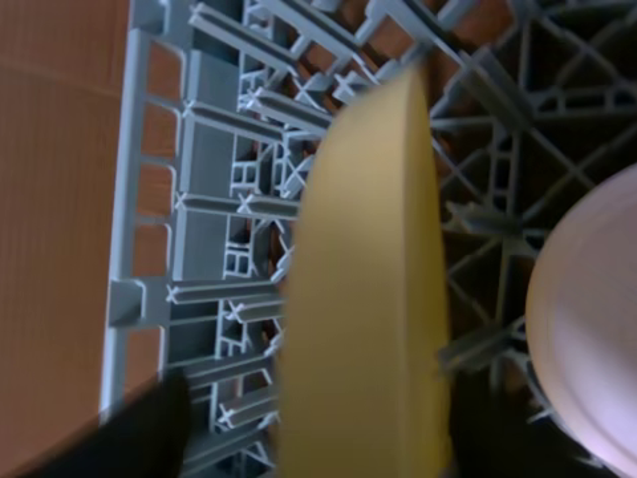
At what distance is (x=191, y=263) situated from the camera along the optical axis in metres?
0.31

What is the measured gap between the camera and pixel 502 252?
21.2 centimetres

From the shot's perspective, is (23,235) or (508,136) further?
(23,235)

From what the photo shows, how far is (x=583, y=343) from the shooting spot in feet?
0.40

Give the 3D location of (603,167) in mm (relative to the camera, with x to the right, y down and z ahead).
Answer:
(126, -31, 191)

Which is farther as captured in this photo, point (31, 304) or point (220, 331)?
point (31, 304)

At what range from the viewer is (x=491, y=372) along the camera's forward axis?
217 millimetres

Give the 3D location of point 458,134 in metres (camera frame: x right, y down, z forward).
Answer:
(0.075, -0.055, 0.230)

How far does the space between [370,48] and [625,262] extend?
0.20m

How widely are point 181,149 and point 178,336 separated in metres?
0.13

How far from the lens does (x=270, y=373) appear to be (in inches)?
12.00

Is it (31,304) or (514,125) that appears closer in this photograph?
(514,125)

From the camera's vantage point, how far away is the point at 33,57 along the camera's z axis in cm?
38.2

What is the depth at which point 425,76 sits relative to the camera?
0.24 metres

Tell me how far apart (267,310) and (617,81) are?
230 mm

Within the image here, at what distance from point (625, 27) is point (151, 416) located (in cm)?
23.1

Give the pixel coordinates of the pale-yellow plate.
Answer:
(365, 252)

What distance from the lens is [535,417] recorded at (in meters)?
0.20
